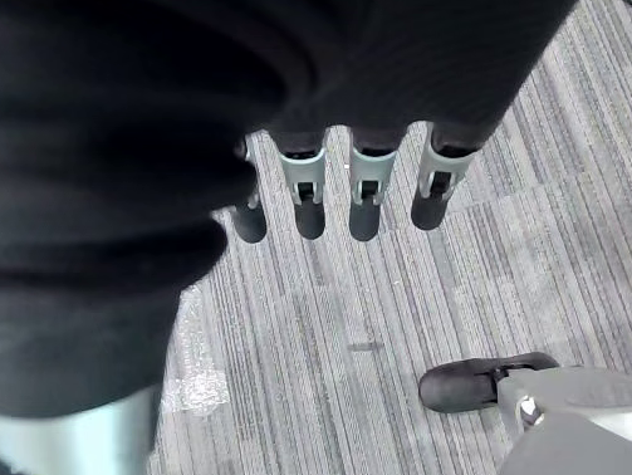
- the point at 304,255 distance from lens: 65.2 centimetres
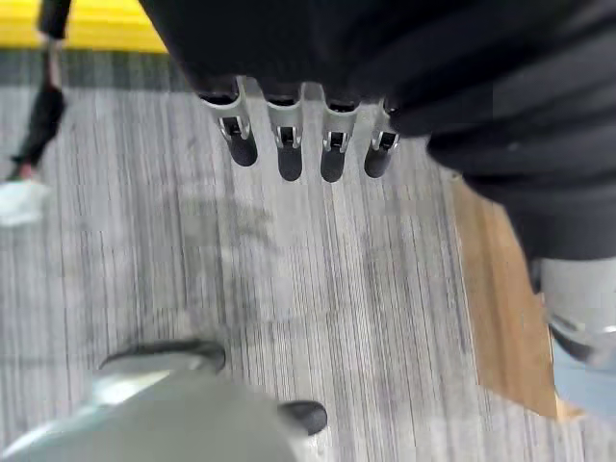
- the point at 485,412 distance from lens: 71.5 centimetres
